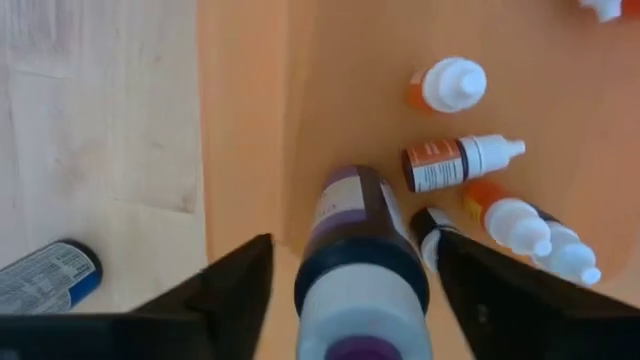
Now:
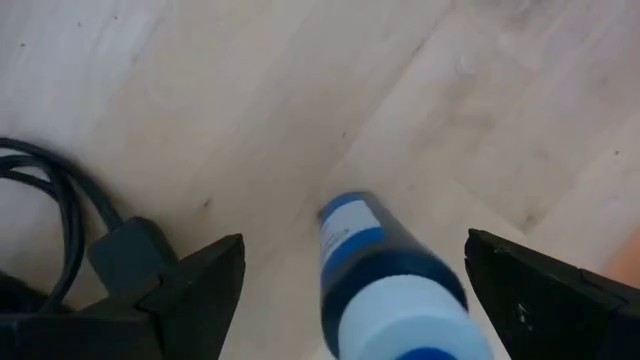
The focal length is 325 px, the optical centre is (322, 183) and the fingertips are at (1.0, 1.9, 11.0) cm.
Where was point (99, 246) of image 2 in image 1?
out of view
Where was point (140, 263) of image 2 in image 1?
out of view
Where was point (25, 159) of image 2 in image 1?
out of view
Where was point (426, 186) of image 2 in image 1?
[93, 214]
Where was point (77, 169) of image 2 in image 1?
out of view
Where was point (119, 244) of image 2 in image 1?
out of view
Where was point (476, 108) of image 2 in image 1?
[83, 136]
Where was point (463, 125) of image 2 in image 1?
[84, 153]
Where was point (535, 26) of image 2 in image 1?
[75, 45]
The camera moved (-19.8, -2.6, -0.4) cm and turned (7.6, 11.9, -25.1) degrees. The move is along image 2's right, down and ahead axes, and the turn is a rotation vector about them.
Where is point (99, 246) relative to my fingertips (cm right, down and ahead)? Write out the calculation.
Same point in image 1: out of view, so can't triangulate
Depth by eye ≈ 12.5 cm
Right of the camera = (x − centre x) × depth ÷ focal length = (99 − 322) × 12.5 ÷ 325 = -8.6 cm
Down from the camera = (y − centre y) × depth ÷ focal length = (246 − 183) × 12.5 ÷ 325 = 2.4 cm
Offset = (right, down, depth) − fingertips = (-8.6, 2.4, 12.5) − (1.0, 1.9, 11.0) = (-9.6, 0.5, 1.5) cm
Would closing now pinch that exact spot? no
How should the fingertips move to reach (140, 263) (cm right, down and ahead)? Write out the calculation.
Same point in image 1: out of view, so can't triangulate
Depth by eye ≈ 12.5 cm
Right of the camera = (x − centre x) × depth ÷ focal length = (140 − 322) × 12.5 ÷ 325 = -7.0 cm
Down from the camera = (y − centre y) × depth ÷ focal length = (263 − 183) × 12.5 ÷ 325 = 3.1 cm
Offset = (right, down, depth) − fingertips = (-7.0, 3.1, 12.5) − (1.0, 1.9, 11.0) = (-8.0, 1.2, 1.5) cm
Would closing now pinch that exact spot? no
